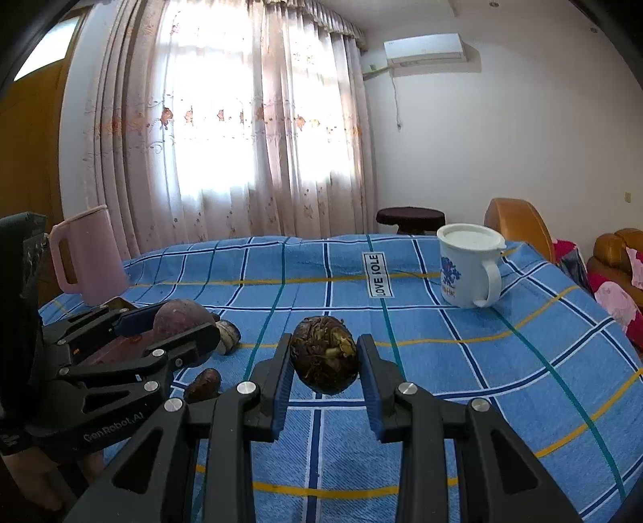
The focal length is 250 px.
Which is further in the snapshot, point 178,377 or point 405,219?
point 405,219

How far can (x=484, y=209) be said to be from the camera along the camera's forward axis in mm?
1897

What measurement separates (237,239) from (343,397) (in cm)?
39.7

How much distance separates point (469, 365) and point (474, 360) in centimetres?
1.0

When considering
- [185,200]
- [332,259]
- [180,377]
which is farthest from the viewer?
[185,200]

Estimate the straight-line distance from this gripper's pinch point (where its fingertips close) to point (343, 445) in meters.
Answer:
0.087

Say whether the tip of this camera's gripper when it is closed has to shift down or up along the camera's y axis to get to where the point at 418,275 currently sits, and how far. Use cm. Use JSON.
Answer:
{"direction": "up", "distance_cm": 3.9}

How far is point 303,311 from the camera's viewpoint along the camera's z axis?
332 millimetres

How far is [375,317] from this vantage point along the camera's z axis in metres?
0.304

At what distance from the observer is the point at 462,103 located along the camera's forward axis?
160.5 cm

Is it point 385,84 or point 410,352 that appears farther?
point 385,84

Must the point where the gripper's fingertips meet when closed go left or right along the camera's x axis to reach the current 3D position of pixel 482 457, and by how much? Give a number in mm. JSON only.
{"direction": "right", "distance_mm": 40}

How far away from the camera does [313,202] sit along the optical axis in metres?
1.810

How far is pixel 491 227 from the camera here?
1214 mm

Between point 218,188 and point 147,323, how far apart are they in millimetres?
1281

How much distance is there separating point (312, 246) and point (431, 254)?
205 mm

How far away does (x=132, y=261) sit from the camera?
1.700 feet

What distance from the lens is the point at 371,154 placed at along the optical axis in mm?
2191

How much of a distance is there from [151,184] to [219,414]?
1.233 m

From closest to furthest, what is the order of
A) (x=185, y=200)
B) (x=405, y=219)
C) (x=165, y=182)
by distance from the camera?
(x=165, y=182), (x=185, y=200), (x=405, y=219)

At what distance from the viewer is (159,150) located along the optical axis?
88.8cm

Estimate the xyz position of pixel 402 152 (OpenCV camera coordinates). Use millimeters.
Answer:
(797, -1256, 2183)

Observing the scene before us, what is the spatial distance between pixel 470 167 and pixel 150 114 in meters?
2.468

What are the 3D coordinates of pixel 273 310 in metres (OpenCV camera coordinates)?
(-0.071, 0.047, 0.338)

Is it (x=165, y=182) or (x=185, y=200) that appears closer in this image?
(x=165, y=182)

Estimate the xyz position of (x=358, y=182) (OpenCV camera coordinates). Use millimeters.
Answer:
(320, -888, 2181)

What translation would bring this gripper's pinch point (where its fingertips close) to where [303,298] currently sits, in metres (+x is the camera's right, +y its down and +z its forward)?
(-0.031, -0.004, 0.233)
